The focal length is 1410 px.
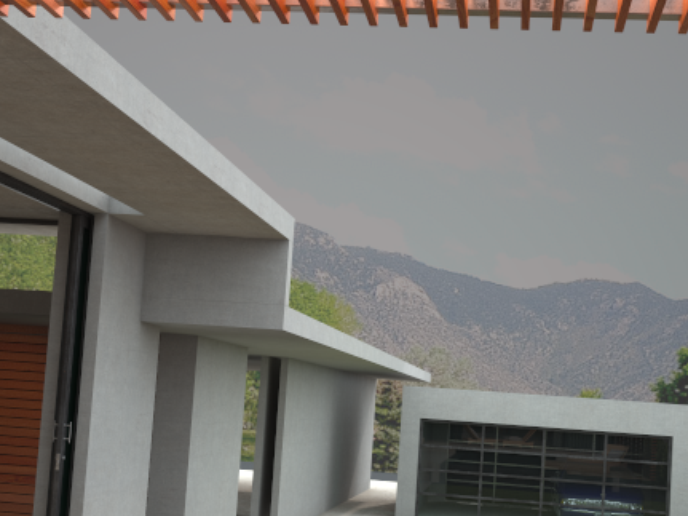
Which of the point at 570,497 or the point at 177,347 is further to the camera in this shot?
the point at 570,497

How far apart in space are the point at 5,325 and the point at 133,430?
13.4ft

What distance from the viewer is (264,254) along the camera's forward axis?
47.1ft

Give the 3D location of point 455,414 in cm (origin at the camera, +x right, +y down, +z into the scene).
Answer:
(232, 326, 2957)

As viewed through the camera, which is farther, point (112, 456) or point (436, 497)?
point (436, 497)

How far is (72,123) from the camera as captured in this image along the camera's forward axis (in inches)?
342

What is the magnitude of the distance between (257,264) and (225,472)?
5724mm

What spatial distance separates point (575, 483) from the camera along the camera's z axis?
2929 centimetres

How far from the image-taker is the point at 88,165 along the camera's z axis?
406 inches

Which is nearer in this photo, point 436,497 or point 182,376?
point 182,376

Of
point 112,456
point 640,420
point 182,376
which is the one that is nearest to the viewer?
point 112,456

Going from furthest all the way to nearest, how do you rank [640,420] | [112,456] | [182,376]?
1. [640,420]
2. [182,376]
3. [112,456]

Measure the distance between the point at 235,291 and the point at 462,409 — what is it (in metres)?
15.9

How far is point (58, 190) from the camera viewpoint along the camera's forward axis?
1180 centimetres

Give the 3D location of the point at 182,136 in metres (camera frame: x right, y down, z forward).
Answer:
(-1.11, -0.84, 9.67)

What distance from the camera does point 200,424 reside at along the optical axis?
57.5 ft

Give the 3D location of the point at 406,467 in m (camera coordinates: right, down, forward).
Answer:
(1.29, 4.36, 29.57)

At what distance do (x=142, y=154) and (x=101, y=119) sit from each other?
1.19 metres

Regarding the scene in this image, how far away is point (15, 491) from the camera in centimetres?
1754

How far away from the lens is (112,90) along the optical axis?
798 cm

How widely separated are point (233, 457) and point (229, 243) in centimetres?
613

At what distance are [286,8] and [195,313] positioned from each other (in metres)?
9.36

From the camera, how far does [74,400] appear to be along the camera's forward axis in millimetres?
13137
